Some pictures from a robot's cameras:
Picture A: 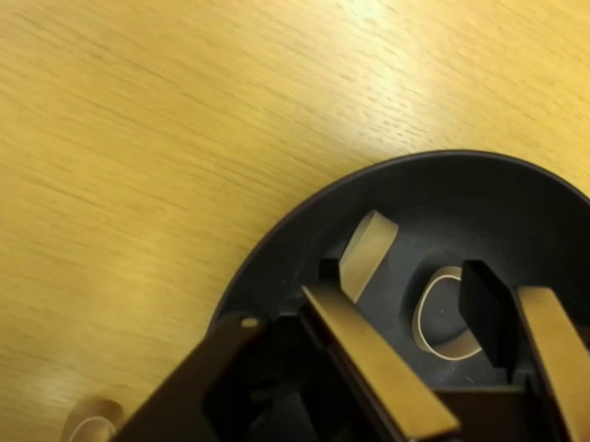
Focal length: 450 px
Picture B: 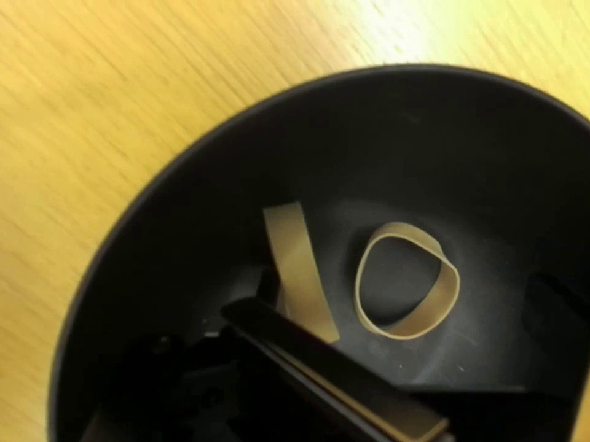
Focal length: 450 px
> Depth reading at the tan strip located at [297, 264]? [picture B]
Depth: 165 mm.
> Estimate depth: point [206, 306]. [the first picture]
About 208 mm.
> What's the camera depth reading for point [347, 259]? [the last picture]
Around 176 mm.
